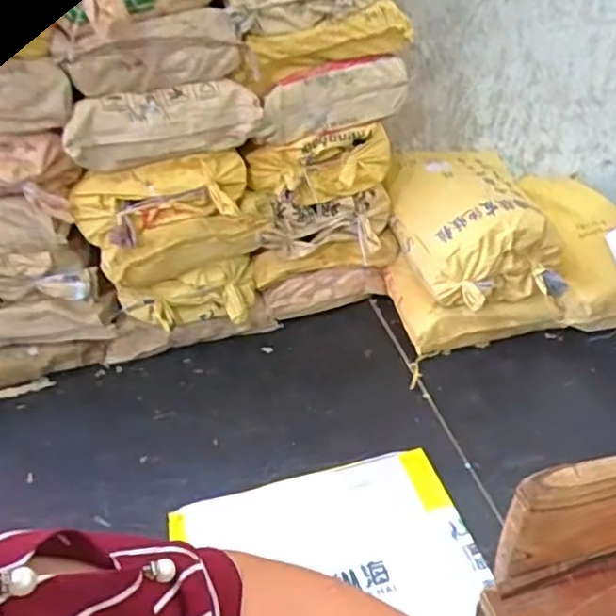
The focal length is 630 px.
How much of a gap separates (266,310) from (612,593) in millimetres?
1606

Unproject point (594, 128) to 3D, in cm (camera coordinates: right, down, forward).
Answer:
(100.0, -62.6, 220.7)

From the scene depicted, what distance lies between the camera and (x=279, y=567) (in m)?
0.323

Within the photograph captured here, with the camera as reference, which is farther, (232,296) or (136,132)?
(232,296)

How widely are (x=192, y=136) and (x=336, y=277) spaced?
2.060 feet

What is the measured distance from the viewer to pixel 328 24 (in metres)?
1.602

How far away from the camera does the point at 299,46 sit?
169.7 cm

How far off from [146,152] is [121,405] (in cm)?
68.1

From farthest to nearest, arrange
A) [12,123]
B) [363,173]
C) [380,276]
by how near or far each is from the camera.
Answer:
1. [380,276]
2. [363,173]
3. [12,123]

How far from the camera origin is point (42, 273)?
169.4cm

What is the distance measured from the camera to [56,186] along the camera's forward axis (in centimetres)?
170.7

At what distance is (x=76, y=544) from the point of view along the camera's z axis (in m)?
0.265

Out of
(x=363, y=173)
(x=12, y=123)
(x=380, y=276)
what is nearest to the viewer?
(x=12, y=123)

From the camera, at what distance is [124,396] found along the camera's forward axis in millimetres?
1756

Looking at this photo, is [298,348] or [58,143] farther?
[298,348]

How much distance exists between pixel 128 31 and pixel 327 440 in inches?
44.48

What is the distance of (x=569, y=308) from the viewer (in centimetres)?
184.0

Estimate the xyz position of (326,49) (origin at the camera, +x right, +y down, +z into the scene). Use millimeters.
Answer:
(49, -689, 1686)

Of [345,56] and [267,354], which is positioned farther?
[267,354]

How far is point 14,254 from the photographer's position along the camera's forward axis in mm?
1650

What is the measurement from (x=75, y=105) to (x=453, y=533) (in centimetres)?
135.7

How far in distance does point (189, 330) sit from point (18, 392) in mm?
509

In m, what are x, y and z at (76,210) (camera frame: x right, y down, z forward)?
(-0.599, -0.252, 1.639)
